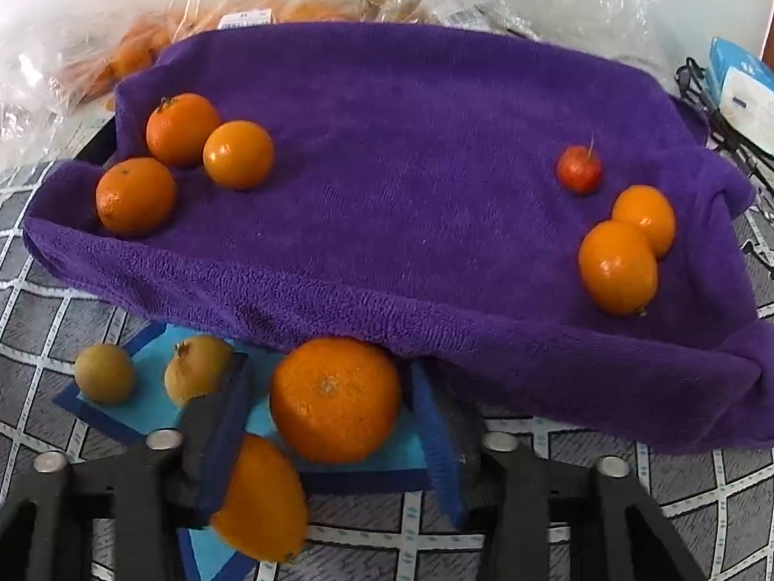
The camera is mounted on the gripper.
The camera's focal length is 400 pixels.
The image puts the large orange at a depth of 0.101 meters.
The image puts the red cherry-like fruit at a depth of 0.152 meters.
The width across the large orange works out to 0.037 meters.
